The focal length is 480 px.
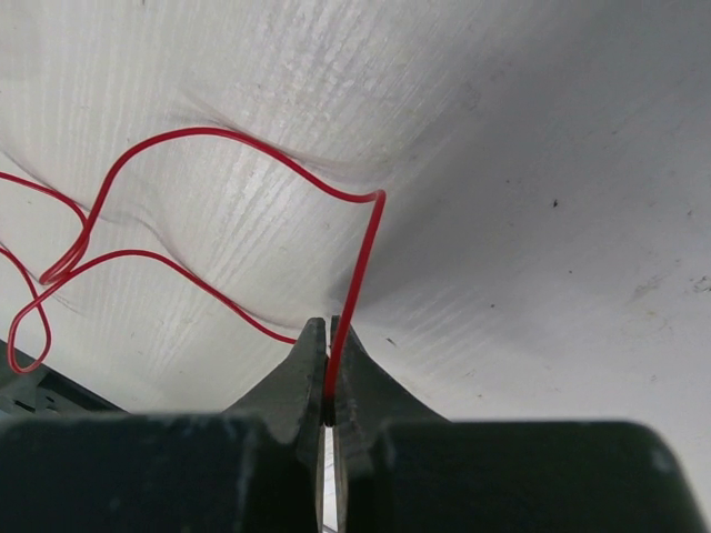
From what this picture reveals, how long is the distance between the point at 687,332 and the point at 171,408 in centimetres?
22.6

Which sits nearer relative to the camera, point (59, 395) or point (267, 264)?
point (267, 264)

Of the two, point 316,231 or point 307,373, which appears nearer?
point 307,373

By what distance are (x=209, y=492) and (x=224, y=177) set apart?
113 millimetres

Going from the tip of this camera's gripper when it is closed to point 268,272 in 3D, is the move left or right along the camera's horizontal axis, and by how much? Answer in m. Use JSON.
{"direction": "left", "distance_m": 0.020}

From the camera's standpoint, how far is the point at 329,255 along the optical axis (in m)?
0.141

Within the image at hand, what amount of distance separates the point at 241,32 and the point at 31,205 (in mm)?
116

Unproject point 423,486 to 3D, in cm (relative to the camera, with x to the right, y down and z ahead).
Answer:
(0.4, 1.4, 3.0)

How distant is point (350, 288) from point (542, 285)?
0.054 meters

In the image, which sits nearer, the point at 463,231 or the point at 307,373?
the point at 307,373

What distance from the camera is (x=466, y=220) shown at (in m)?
0.120

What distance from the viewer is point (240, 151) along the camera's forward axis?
125mm

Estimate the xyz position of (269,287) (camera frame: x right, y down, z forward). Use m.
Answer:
(-0.029, 0.007, 0.158)

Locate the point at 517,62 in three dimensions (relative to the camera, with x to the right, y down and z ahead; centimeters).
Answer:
(3.1, -3.9, 9.3)

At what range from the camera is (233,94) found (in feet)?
0.376

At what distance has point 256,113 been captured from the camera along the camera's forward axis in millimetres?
116

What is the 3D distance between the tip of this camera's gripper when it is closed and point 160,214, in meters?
0.065

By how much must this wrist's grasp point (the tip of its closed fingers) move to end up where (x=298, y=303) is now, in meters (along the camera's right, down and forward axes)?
(-0.011, -0.007, 0.011)

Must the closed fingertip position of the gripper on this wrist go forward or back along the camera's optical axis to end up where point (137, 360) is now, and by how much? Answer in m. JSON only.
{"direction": "forward", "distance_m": 0.074}

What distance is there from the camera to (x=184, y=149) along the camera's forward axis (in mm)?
130

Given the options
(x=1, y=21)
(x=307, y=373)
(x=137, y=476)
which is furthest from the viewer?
(x=1, y=21)

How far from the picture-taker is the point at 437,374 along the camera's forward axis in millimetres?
163

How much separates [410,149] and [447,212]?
1.9 centimetres

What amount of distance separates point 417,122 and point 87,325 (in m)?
0.184

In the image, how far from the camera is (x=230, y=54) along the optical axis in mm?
108

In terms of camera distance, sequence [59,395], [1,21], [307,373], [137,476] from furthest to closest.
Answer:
[59,395] → [1,21] → [307,373] → [137,476]

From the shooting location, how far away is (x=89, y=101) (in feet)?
0.421
